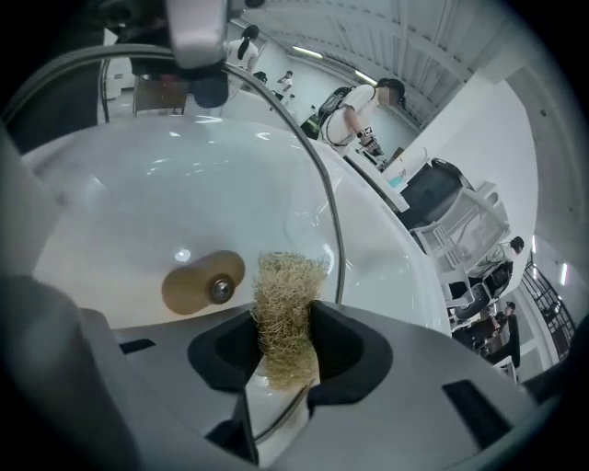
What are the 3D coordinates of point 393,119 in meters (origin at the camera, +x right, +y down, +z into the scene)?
(3.015, -3.350, 2.882)

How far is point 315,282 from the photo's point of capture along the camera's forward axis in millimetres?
100

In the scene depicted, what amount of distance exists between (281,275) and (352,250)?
7.68 inches

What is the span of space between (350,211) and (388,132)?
4.964m

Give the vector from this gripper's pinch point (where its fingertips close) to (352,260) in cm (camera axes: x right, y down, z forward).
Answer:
(12.3, 0.2, 14.2)

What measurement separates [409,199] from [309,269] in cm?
145.4

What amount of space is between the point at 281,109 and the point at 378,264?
0.265m

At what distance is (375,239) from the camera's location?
23.1cm

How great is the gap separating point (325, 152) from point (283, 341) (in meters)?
0.296

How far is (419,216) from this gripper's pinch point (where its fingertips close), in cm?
133.1

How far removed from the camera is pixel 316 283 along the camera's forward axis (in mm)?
100

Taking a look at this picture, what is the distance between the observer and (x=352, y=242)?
248 mm

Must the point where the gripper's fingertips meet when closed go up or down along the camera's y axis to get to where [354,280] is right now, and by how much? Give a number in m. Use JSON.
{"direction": "down", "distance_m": 0.034}

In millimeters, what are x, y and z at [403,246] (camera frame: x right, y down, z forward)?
(198, 27, 207)

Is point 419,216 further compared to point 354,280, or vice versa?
point 419,216

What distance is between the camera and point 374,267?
0.228 meters

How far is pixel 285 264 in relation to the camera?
0.101 metres

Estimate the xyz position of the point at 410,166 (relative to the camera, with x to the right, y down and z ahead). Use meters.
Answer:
(1.248, -0.682, 1.114)

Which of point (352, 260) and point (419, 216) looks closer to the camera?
point (352, 260)

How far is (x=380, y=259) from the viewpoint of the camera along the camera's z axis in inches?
8.83

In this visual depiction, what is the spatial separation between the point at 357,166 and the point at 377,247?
65.0cm

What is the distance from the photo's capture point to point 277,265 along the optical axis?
0.100 meters

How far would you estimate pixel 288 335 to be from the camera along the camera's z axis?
0.242 feet
